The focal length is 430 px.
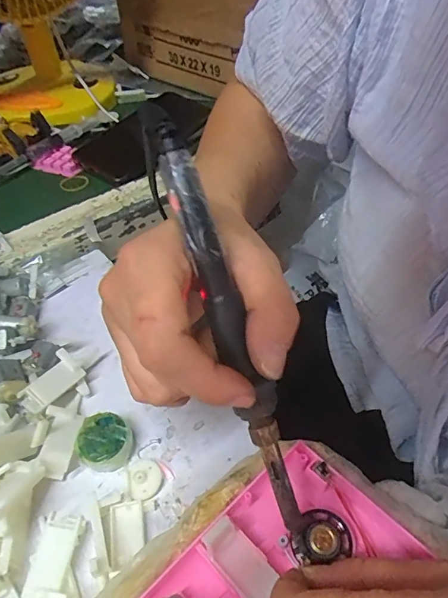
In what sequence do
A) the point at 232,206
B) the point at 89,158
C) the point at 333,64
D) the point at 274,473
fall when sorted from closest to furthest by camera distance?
the point at 274,473 < the point at 232,206 < the point at 333,64 < the point at 89,158

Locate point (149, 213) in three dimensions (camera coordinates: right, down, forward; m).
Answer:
(-0.074, -0.085, 0.438)

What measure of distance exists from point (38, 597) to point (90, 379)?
0.133m

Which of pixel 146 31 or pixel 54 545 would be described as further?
pixel 146 31

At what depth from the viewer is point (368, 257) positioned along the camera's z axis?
241 millimetres

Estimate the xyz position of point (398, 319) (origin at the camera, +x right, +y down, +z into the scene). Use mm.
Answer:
(93, 11, 230)

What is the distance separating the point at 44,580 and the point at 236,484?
0.352 feet

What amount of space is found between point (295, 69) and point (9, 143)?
0.339 meters

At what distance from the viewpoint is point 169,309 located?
160mm

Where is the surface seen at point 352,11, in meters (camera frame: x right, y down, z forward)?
(0.063, -0.139, 0.218)

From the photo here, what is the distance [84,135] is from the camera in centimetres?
54.4

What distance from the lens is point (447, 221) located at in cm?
17.8

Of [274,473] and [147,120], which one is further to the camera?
[147,120]

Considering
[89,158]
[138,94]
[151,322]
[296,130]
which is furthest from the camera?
[138,94]

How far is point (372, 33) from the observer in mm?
207

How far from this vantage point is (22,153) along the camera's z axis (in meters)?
0.500

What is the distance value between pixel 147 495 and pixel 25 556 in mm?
71

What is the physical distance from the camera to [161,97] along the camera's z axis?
606 millimetres

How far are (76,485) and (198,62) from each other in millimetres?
553

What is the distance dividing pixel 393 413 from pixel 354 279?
0.098 m

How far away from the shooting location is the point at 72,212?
42.6 centimetres

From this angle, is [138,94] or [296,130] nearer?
[296,130]

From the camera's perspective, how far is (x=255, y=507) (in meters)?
0.215
